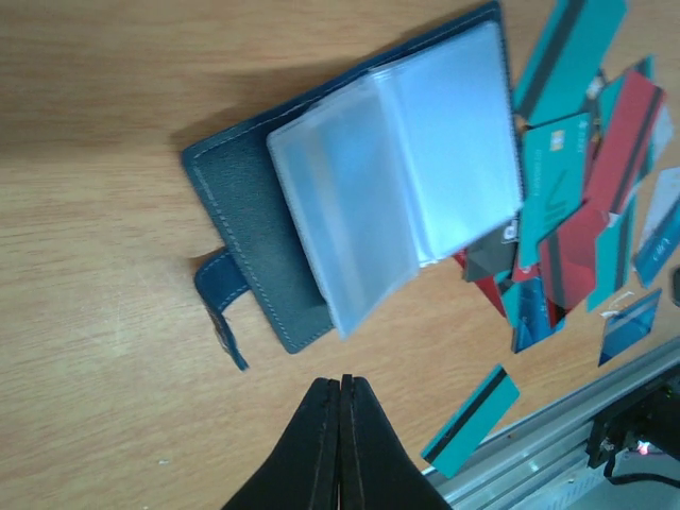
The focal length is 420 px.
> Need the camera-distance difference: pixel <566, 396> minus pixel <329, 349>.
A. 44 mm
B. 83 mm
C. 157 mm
C
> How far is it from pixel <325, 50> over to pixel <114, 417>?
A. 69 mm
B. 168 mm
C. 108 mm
B
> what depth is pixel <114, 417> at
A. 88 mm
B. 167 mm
B
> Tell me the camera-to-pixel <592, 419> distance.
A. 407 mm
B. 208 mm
A
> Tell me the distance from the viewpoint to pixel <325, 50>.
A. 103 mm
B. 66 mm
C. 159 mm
C
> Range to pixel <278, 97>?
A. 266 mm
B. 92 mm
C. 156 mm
C
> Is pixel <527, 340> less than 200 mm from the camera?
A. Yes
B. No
B
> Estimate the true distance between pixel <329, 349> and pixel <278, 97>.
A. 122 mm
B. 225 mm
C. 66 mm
A
